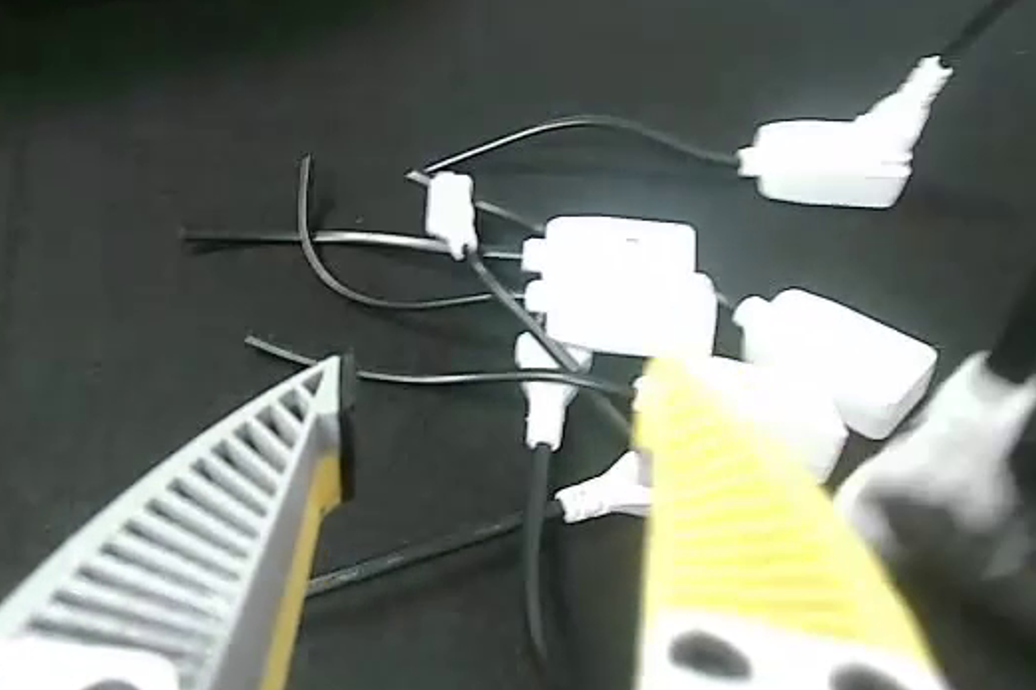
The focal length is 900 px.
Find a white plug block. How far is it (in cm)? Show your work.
Position in the image: (448, 205)
Endpoints: (451, 172), (451, 255)
Apparent size = 255 - 172 = 83 px
Physical size ≈ 3.1 cm
Depth = focal length * physical size / apparent size = 900 * 3.1 / 83 = 33.6 cm
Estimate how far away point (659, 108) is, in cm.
38.5
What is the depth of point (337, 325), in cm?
31.4
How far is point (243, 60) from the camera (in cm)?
40.9
